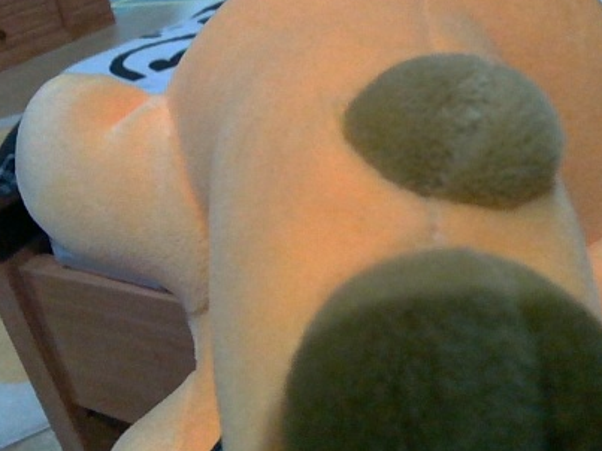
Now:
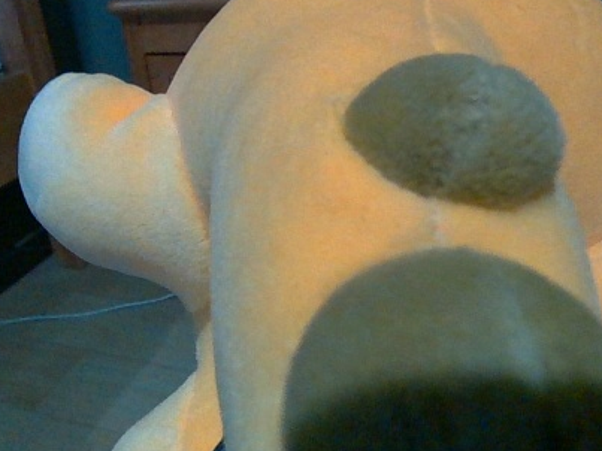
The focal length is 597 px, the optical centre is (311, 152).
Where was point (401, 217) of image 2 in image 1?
moved
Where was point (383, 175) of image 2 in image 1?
moved
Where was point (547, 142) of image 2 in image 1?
on the gripper
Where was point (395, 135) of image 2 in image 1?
moved
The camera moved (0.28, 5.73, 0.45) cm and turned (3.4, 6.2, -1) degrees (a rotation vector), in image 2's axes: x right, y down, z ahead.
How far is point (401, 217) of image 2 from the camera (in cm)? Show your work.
Match in image 1: it moved, so can't triangulate
Depth by eye ≈ 6.0 cm
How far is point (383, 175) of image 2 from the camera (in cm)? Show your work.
Match in image 1: it moved, so can't triangulate
Depth by eye ≈ 6.3 cm
